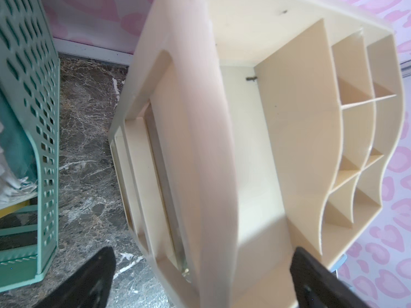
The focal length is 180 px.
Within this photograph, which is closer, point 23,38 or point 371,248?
point 23,38

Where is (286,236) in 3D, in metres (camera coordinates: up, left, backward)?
(-0.058, -0.061, -0.139)

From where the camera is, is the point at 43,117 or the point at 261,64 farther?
the point at 43,117

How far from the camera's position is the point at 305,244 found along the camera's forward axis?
0.131 m

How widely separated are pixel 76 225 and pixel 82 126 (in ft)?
0.446

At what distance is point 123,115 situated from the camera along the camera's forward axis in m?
0.143

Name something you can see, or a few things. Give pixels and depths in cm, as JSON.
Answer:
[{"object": "organizer", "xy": [302, 116], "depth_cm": 11.6}]

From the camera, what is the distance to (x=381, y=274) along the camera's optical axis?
1.962 feet

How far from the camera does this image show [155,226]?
152 mm

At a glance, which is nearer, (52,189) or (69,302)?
(69,302)

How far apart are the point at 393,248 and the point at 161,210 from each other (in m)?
0.772

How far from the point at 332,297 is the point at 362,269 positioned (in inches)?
32.15

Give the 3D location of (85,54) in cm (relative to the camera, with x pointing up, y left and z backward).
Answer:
(14.7, 19.0, -28.7)

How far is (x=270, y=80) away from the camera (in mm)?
130

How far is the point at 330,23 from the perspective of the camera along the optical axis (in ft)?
0.357

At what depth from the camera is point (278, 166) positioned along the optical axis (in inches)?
5.41

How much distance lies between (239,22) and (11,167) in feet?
0.557

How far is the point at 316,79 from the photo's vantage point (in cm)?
10.7
